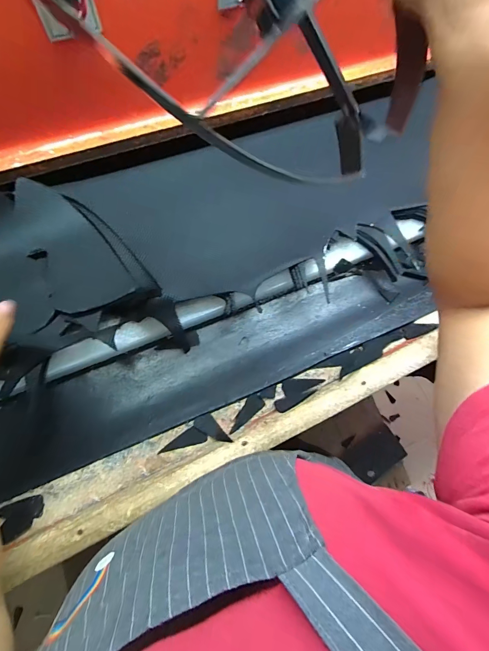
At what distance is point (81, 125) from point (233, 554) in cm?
59.2

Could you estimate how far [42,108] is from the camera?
0.43 m

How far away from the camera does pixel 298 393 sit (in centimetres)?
50.8

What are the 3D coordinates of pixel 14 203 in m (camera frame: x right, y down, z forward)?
(-0.345, -0.183, 0.476)

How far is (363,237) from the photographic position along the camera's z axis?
560 mm

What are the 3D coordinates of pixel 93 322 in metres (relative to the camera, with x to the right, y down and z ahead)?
(-0.224, -0.005, 0.471)

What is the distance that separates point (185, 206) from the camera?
0.54m

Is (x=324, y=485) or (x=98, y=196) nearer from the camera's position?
(x=324, y=485)

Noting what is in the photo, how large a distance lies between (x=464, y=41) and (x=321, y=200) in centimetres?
37.0

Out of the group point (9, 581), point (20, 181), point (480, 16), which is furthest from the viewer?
point (20, 181)

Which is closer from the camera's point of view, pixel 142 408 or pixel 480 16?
pixel 480 16

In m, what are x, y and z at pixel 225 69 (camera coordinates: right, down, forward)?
(-0.029, -0.388, 0.480)

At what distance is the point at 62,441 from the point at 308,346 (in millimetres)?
400

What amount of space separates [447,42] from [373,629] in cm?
30.8

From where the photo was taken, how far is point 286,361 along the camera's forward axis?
1.697 ft

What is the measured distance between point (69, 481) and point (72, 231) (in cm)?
37.0

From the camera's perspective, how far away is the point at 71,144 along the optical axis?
1.545 ft

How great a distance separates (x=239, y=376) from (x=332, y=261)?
0.27 meters

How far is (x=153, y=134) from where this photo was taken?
0.51 m

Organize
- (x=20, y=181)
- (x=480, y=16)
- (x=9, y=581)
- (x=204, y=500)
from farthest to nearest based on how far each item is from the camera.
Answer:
(x=20, y=181)
(x=9, y=581)
(x=204, y=500)
(x=480, y=16)

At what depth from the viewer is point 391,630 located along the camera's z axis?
14.0 centimetres

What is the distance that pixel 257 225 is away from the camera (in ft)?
1.84
